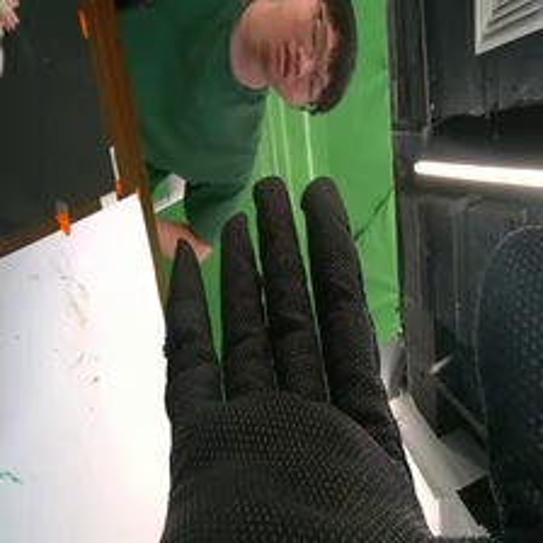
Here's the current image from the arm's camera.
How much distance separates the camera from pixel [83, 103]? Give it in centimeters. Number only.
29.5
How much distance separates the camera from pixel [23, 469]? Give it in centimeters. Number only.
16.6
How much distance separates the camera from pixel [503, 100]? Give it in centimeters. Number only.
186.6
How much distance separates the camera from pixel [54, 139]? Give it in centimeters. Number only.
23.8
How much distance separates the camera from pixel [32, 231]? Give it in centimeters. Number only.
19.9
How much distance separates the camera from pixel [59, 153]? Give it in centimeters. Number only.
24.2
